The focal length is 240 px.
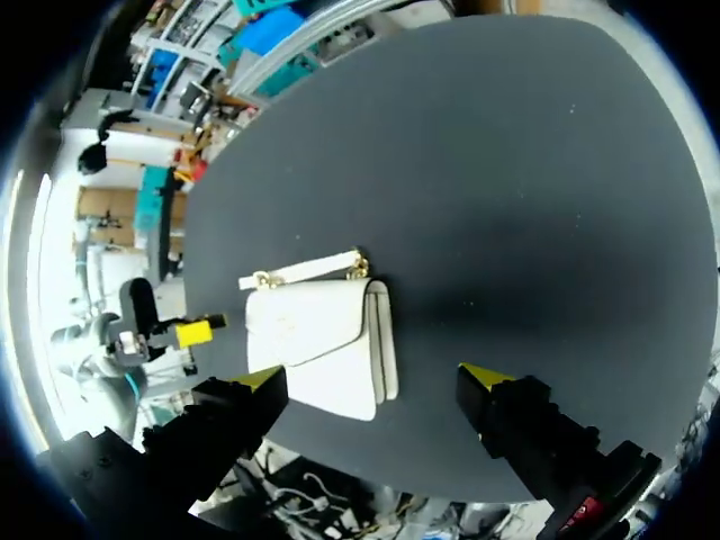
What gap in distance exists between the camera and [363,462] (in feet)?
0.889

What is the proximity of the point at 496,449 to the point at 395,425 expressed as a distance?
216 mm

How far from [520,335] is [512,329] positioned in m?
0.010

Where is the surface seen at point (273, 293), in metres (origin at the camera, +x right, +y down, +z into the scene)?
(-0.117, 0.015, 0.268)

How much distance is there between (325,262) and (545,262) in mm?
237

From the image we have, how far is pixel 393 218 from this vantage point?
24.3 cm

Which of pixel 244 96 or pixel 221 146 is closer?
pixel 244 96

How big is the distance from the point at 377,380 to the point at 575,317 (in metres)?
0.194

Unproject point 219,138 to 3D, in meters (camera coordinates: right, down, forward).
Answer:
(-1.848, -1.713, 2.079)

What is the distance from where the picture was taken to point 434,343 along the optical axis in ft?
0.733

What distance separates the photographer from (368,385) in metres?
0.198

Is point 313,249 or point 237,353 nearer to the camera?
point 313,249

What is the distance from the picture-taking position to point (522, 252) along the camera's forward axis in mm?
181

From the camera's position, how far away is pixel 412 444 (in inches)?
9.21

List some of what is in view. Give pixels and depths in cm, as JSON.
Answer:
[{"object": "bag", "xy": [321, 343], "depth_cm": 22.1}]

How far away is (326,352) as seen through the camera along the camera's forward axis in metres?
0.218

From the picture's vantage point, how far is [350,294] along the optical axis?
20.8 centimetres

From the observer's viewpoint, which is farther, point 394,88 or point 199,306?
point 199,306
